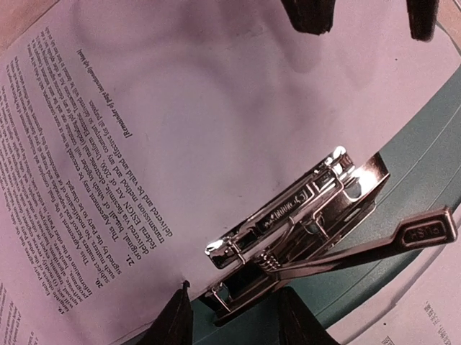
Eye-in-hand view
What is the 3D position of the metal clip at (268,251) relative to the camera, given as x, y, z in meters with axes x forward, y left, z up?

(0.100, -0.014, -0.030)

